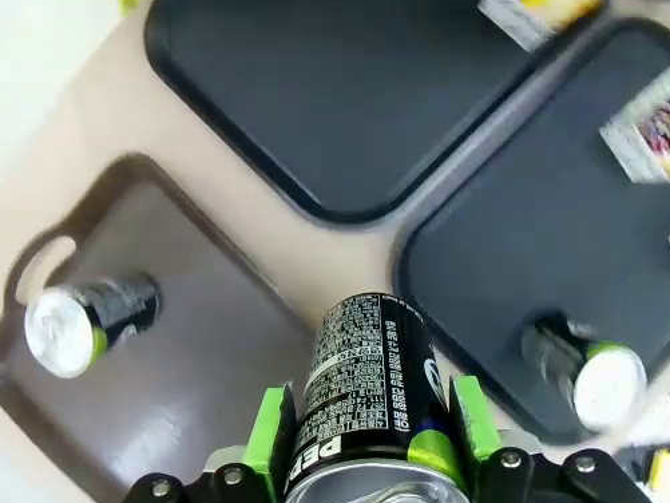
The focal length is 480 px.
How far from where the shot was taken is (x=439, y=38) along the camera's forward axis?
1.114 ft

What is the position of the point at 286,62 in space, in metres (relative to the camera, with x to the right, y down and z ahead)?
(-0.038, -0.142, 0.345)

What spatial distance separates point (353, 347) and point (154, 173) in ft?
0.881

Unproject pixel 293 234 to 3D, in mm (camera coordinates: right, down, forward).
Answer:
(-32, -13, 365)

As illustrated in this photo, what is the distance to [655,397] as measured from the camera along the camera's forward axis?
380 mm

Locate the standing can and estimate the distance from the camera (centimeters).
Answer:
(585, 365), 25.8 centimeters

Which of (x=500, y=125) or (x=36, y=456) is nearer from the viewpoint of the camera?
(x=500, y=125)

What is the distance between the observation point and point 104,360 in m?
0.379

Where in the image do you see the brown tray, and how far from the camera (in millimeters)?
[205, 375], 378 millimeters

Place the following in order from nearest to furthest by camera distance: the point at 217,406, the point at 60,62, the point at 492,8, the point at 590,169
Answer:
the point at 492,8 < the point at 590,169 < the point at 217,406 < the point at 60,62

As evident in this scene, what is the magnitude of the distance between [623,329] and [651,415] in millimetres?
295

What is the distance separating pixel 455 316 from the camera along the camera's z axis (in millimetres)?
368

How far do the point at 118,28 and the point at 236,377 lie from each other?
0.305 meters

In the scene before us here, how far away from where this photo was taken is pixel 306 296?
37.1 cm

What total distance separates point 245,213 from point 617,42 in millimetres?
340

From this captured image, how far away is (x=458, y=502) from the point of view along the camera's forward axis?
9.6 cm

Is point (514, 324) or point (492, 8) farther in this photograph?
point (514, 324)

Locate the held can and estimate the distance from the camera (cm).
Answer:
(371, 388), 12.3 cm

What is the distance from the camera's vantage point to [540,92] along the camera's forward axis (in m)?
0.343

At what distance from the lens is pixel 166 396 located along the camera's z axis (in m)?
0.382

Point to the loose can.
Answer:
(87, 323)
